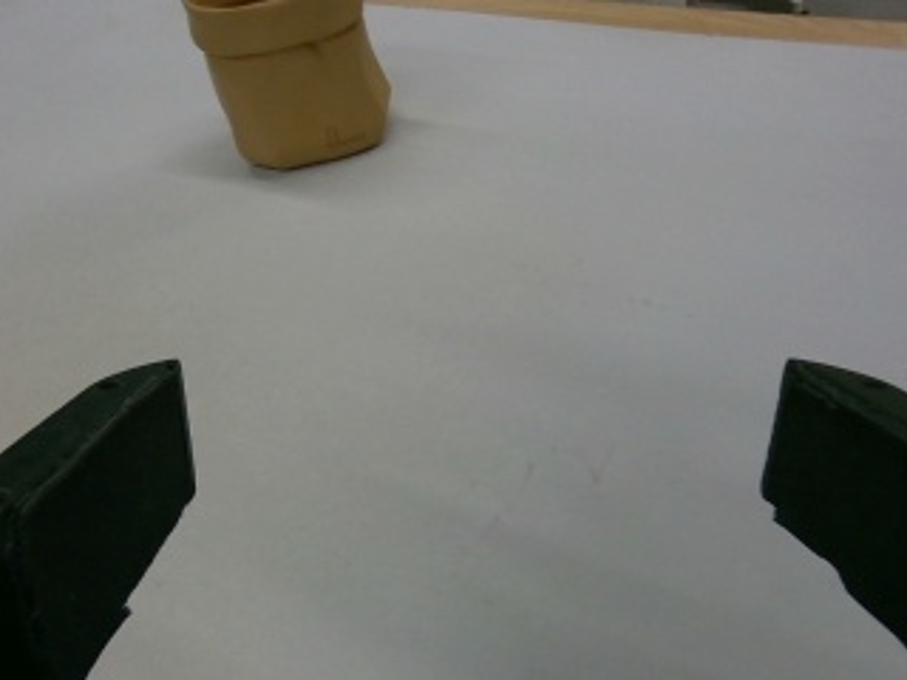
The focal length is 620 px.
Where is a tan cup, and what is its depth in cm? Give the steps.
Position in the image: (296, 69)
Edge pixels: (220, 93), (371, 43)
Apparent span = √((371 − 220)² + (93 − 43)²) = 159 px
Physical span ≈ 7.0 cm
Distance = focal length × physical span ÷ apparent span = 620 × 7.0 ÷ 159 = 27.3 cm
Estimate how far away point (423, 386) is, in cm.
19.8
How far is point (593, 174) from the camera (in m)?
0.269
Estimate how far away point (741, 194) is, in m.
0.249
